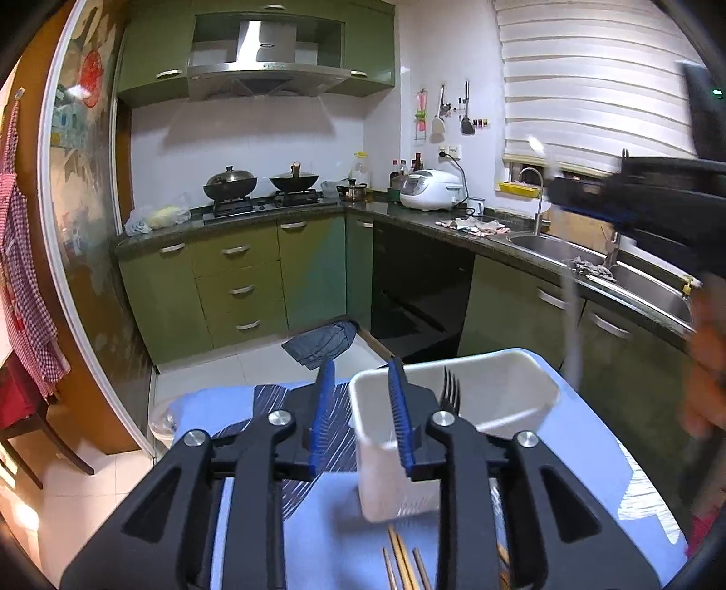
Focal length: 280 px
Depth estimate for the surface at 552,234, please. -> 0.98m.
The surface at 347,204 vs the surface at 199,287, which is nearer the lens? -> The surface at 199,287.
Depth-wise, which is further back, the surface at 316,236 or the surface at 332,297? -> The surface at 332,297.
